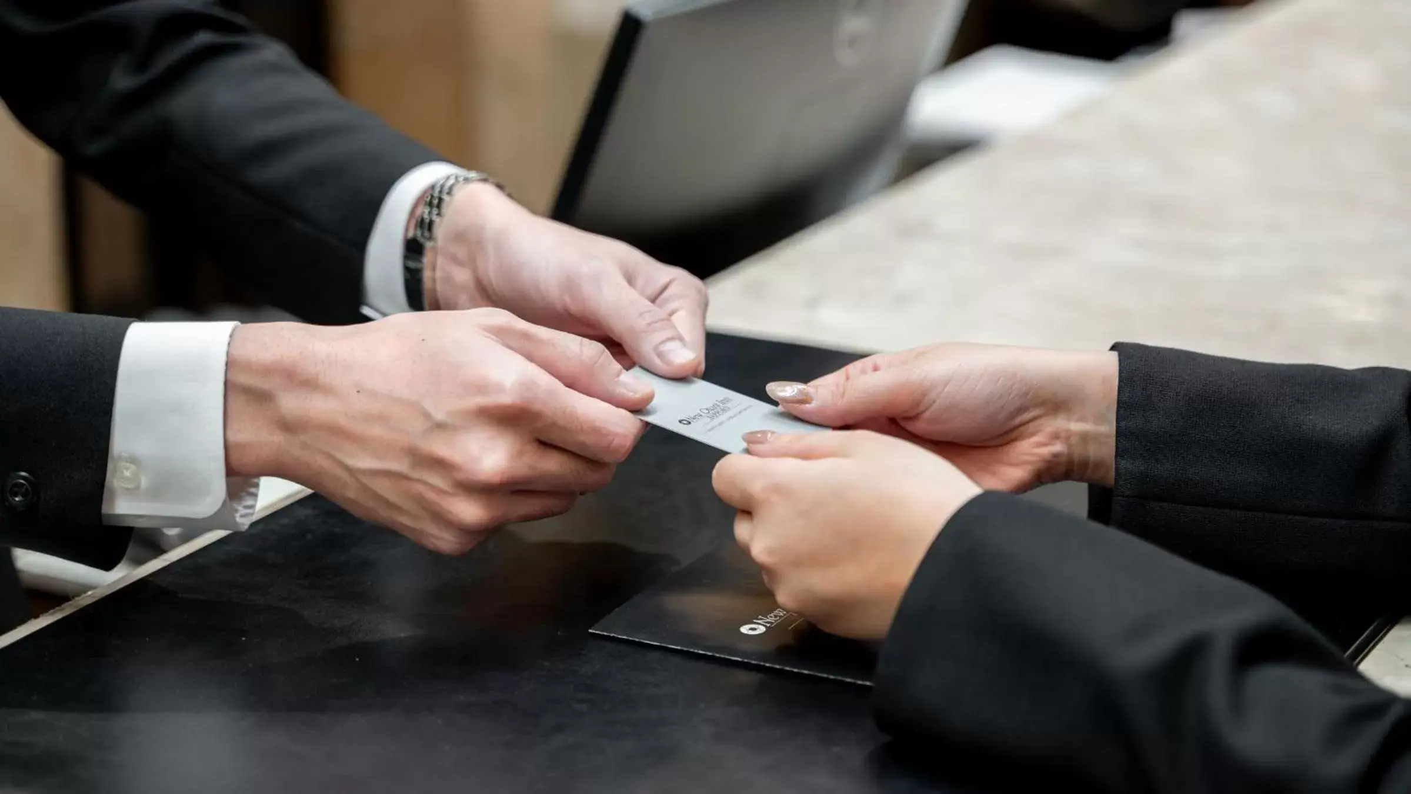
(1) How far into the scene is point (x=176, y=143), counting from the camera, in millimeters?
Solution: Looks like 1152 mm.
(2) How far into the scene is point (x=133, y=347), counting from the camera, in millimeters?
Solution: Looks like 884 mm.
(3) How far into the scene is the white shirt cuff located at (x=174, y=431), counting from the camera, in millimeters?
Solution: Looks like 888 mm.
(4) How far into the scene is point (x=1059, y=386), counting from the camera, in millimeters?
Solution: Looks like 917 mm.
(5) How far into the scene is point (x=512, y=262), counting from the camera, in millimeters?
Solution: Looks like 1048 mm.
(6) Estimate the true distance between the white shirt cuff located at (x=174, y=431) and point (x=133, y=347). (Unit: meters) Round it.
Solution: Roughly 0.04 m in a straight line.
